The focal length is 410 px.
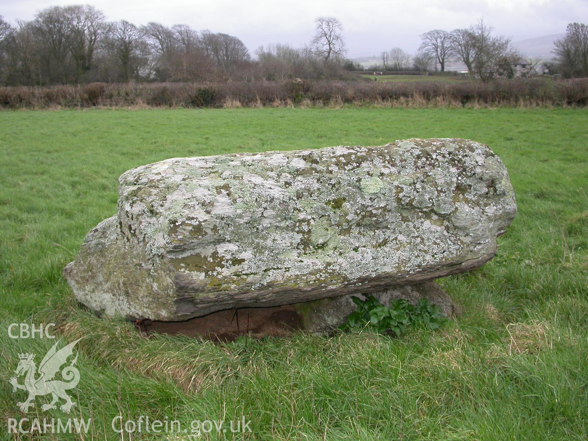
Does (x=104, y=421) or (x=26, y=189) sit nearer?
(x=104, y=421)

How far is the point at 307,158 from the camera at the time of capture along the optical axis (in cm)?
358

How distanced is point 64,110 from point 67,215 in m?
20.2

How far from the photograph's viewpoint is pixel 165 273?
2.99 meters

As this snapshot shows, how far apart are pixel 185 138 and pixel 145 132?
7.34 feet

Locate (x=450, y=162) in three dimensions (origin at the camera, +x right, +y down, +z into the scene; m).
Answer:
(1.39, -0.51, 3.66)

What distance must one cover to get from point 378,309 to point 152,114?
19.6 metres

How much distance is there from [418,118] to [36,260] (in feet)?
55.2

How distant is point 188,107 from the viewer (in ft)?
82.1

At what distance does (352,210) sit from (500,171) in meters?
1.46

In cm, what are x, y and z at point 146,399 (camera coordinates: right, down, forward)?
(-93, 113, 262)

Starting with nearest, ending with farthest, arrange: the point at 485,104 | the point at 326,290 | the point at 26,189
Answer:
the point at 326,290, the point at 26,189, the point at 485,104

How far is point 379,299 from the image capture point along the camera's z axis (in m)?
3.79

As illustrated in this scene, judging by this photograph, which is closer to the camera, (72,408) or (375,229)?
(72,408)

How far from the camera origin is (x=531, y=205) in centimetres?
744

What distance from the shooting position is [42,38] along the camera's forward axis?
41.6 meters

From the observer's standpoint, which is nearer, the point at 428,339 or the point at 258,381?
the point at 258,381

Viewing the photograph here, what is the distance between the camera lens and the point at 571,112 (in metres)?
19.2

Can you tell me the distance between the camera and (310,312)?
11.9 feet

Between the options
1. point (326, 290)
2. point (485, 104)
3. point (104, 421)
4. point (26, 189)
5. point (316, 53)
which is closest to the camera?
point (104, 421)

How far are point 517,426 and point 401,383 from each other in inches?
26.1

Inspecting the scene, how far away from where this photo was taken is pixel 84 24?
44500 millimetres

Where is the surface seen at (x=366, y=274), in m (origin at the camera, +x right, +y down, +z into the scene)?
(0.57, 0.42, 3.26)
